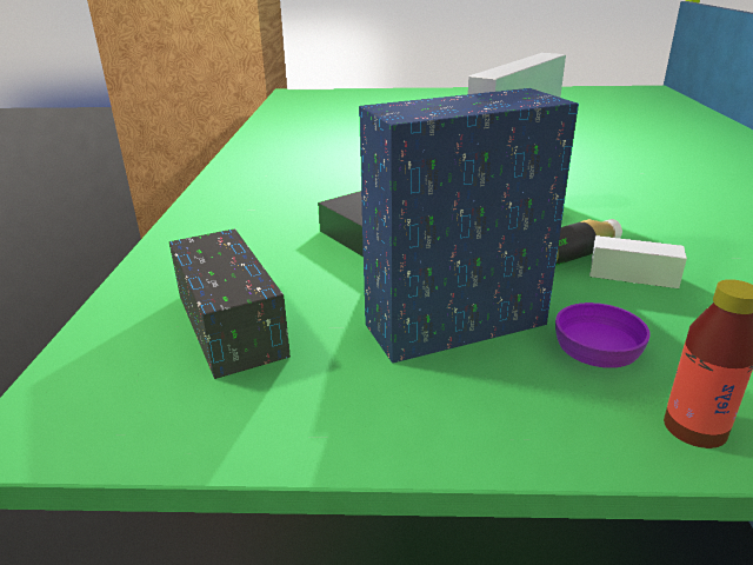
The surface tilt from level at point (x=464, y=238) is 90°.
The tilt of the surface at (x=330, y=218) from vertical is 0°.
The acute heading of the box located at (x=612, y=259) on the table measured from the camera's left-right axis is 19°.
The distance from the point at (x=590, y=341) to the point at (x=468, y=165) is 238 mm.
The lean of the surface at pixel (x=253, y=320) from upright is 0°.
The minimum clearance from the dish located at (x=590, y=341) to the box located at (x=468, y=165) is 13 mm.
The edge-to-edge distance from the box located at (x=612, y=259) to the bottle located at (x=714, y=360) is 230 mm.
